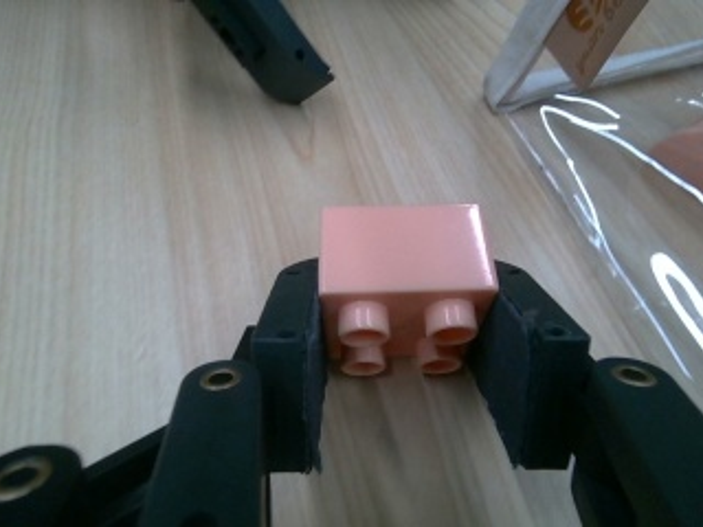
Question: Could you estimate how far point (62,42) is from the camera? (in cm)
Answer: 17.5

Question: What's the camera's distance to point (635,203)? (in cm)
Answer: 13.1

Question: Can you estimate how far point (317,411) is from point (84,192)? (in cm)
Answer: 10.1

Question: I need the depth offset of point (422,427) relative to point (317,411), please. (in cm)
Answer: 2.1

Question: What's the camera's distance to point (141,354)? (in cm)
Answer: 11.1

Question: Between point (84,192) and point (440,400), which is further from where the shot was taken?
Answer: point (84,192)

Question: Judging from the image, how far is point (141,354) from point (422,427)? (in cm)
Answer: 6.6

